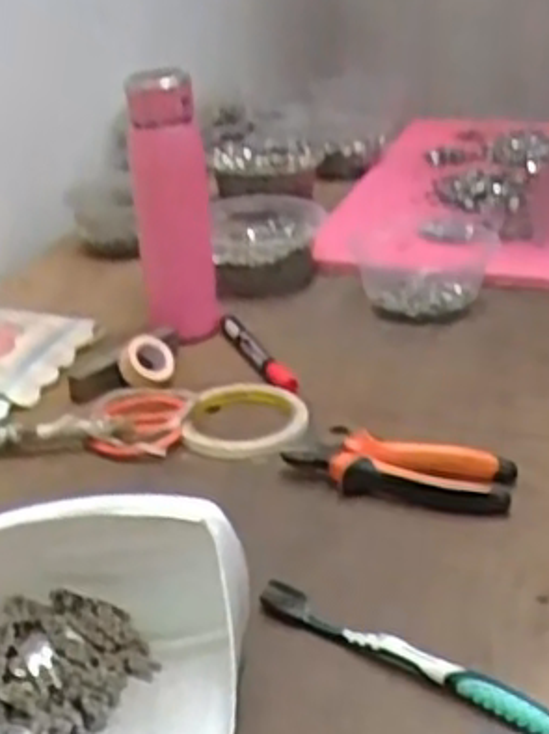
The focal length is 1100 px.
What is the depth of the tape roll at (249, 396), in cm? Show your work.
Opposite edges: (183, 421), (309, 421)
Real size across the view ≈ 9.4 cm
Size in the image = 309 - 183 = 126 px
Distance = focal length × real size / size in the image = 1100 × 9.4 / 126 = 82.1 cm
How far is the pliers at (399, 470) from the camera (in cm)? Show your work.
Opposite edges: (280, 453), (511, 493)
Real size across the view ≈ 15.5 cm
Size in the image = √((511 - 280)² + (493 - 453)²) = 234 px
Distance = focal length × real size / size in the image = 1100 × 15.5 / 234 = 72.9 cm
